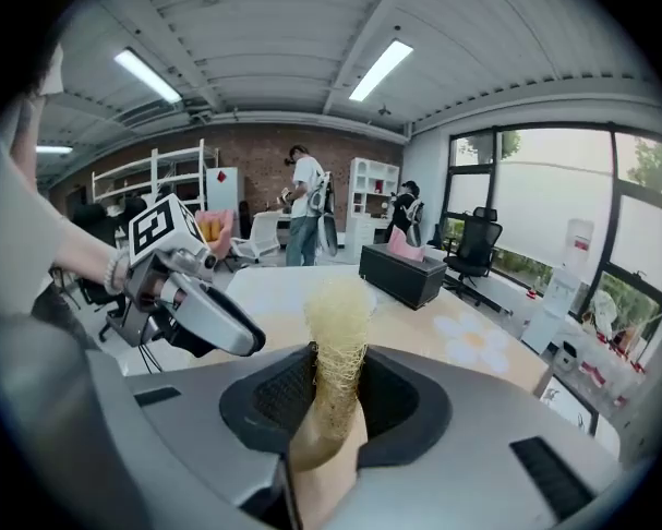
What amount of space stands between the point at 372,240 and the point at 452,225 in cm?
158.6

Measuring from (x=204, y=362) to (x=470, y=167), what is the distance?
3619 millimetres

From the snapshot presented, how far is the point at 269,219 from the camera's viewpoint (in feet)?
6.73

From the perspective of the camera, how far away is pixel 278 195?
3.07 m

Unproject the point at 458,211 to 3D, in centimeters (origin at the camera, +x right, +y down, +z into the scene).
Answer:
(230.7, -97.8, 243.7)

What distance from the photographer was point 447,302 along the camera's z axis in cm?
37.5

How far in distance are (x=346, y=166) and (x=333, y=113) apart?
1.10 metres

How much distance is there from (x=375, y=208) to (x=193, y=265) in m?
3.74

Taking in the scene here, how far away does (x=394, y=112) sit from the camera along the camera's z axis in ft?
7.61

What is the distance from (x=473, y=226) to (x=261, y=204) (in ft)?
11.88

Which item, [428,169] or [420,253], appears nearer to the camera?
[420,253]

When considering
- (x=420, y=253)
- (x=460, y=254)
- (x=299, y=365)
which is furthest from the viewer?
(x=460, y=254)

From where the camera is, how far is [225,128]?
2301 millimetres

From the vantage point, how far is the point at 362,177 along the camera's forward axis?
3032mm

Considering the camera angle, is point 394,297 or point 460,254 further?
point 460,254

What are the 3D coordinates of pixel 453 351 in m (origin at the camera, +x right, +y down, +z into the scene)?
(0.214, 0.154, 0.229)

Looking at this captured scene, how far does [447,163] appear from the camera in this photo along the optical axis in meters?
2.40

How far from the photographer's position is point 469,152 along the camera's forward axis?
1.95 metres

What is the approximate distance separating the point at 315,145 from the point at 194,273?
357.8 cm

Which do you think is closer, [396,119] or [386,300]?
[386,300]

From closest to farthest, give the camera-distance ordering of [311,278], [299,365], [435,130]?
[299,365]
[311,278]
[435,130]

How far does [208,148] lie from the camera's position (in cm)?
216.6

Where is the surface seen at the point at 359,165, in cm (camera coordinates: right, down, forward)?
(55.3, -198.0, 292.9)
